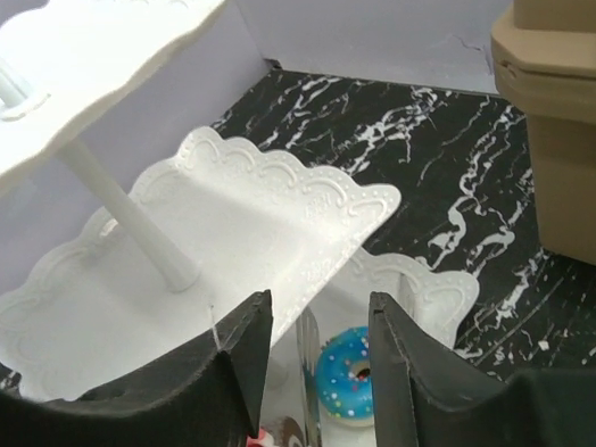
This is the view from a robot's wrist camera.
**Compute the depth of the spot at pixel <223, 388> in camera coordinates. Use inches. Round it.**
4 inches

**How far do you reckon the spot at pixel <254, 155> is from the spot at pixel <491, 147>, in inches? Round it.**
10 inches

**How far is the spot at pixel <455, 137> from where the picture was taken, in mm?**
494 millimeters

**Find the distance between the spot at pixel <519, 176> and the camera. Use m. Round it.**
0.43 meters

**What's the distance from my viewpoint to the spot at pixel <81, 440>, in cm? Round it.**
5 centimeters

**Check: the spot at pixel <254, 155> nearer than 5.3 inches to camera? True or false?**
false

